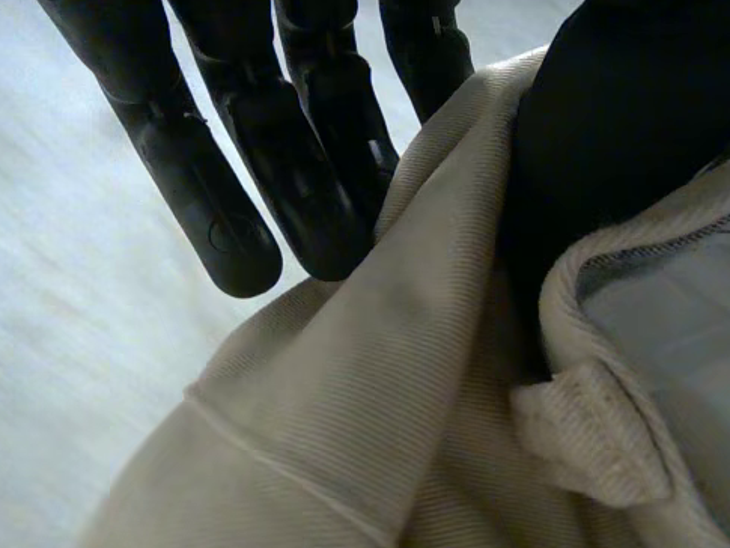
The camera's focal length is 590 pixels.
Q1. Need depth of the spot at (5, 336) from the camera. (Unit: cm) A rough figure will do.
A1. Estimated at 59 centimeters.

Q2. Depth of the spot at (89, 443) from the viewer? (Unit: cm) A rough figure will do.
A2. 54 centimeters.

Q3. Tell me how far it is between the spot at (89, 443) and the spot at (11, 274). (Unit: cm) A rough figure will do.
A3. Around 21 centimeters.

Q4. Give me the depth of the spot at (24, 306). (Unit: cm) A rough figure will do.
A4. Approximately 61 centimeters.

Q5. From where this photo was taken, how far away is the spot at (11, 274)? (Unit: cm) A rough figure will do.
A5. 63 centimeters.

